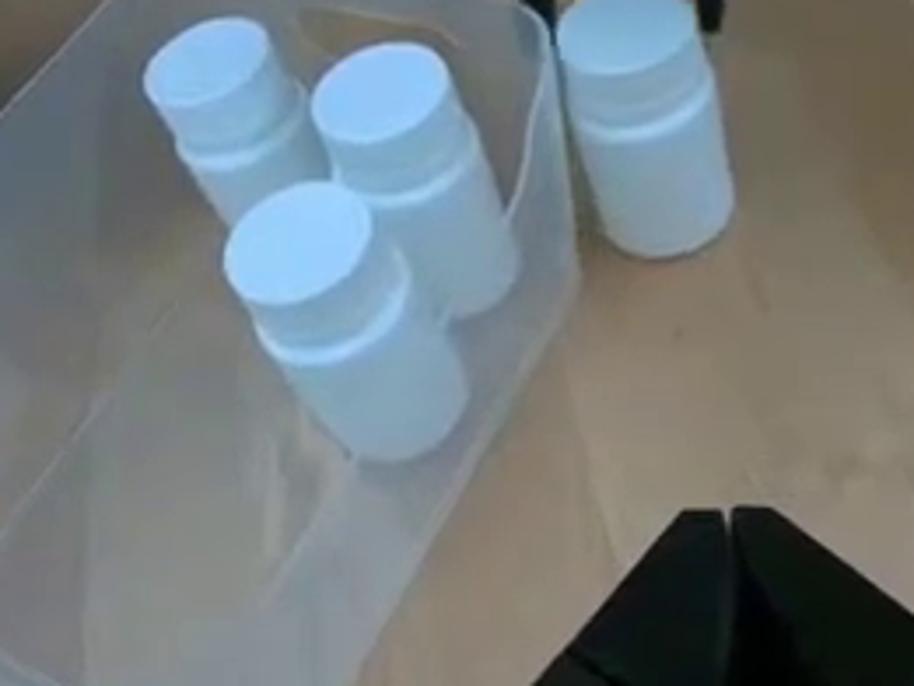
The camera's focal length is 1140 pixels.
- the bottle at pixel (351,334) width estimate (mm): 36
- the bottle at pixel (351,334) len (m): 0.075
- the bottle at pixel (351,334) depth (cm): 25.7
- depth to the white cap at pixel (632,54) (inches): 11.1
